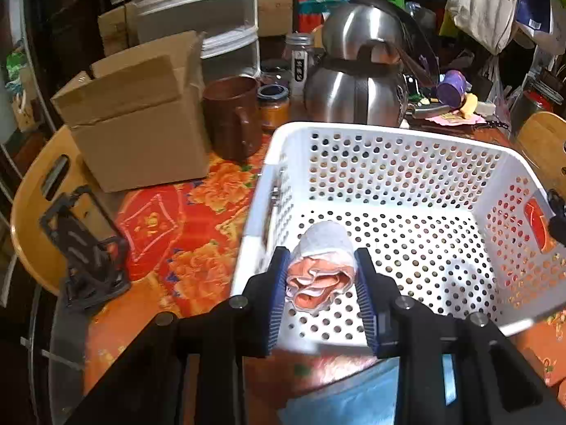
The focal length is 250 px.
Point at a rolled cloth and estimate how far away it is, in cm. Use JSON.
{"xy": [323, 258], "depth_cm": 10.7}
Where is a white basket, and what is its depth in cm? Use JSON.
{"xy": [380, 159], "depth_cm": 28.2}
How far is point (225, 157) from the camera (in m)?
0.391
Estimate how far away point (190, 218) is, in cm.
31.3
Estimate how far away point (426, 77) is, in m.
0.299
